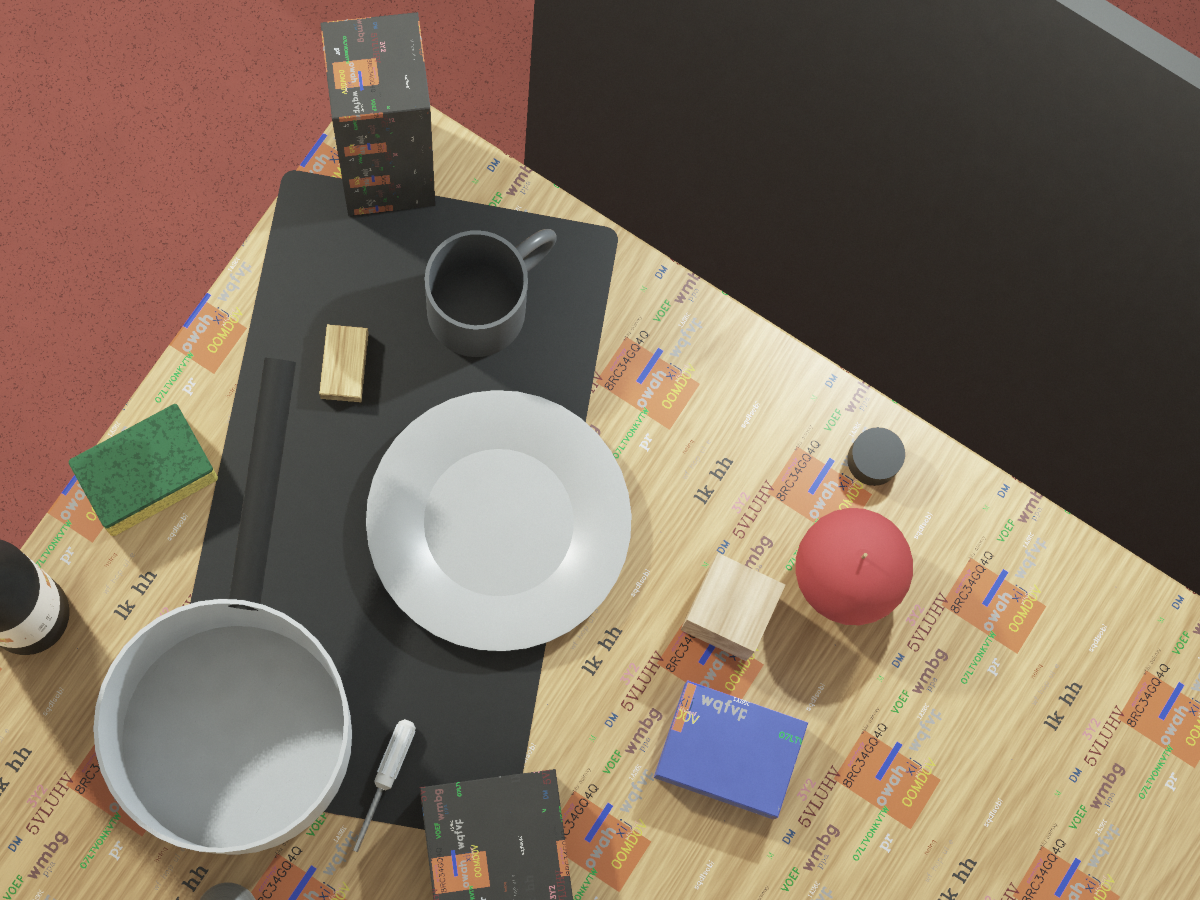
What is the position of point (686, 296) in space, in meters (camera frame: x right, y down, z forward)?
(0.065, -0.115, 1.711)

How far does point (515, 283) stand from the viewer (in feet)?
5.556

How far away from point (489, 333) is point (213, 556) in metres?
0.258

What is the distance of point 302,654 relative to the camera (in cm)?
163.3

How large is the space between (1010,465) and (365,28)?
1.221m

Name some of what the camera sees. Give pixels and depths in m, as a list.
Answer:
- screwdriver (388,769): 1.609 m
- block (733,607): 1.608 m

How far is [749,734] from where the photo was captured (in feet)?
5.301

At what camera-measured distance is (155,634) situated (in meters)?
1.564

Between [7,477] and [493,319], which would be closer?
[493,319]

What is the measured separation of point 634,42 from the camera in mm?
2111

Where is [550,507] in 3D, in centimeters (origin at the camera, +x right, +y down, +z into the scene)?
(-3.6, 4.2, 166.6)

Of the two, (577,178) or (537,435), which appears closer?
(537,435)

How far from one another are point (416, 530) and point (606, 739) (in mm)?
204

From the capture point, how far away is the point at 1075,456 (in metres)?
2.389

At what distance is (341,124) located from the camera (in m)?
1.523

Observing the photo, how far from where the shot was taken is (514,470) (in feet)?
5.480

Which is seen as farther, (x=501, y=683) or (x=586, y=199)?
(x=586, y=199)

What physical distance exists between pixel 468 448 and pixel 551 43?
69.3 centimetres
